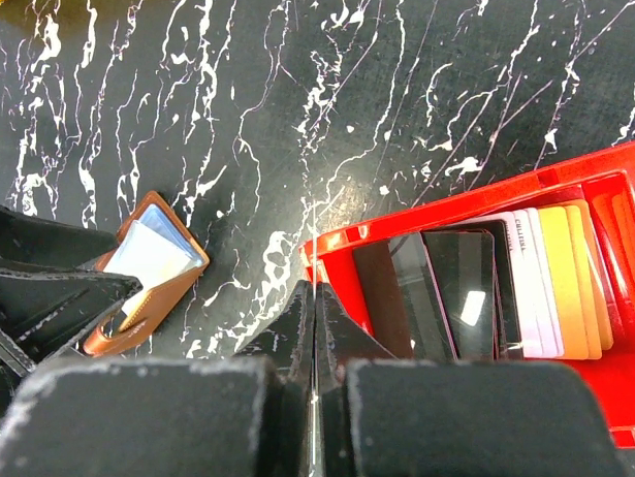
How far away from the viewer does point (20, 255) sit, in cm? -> That's 32.2 centimetres.
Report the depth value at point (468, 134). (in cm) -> The depth is 24.9 centimetres.
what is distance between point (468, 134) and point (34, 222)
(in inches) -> Estimated: 13.1 inches.
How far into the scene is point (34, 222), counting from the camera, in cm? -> 32.3 centimetres from the camera.
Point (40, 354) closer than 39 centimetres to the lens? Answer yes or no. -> Yes
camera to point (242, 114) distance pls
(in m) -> Maybe 0.312 metres.
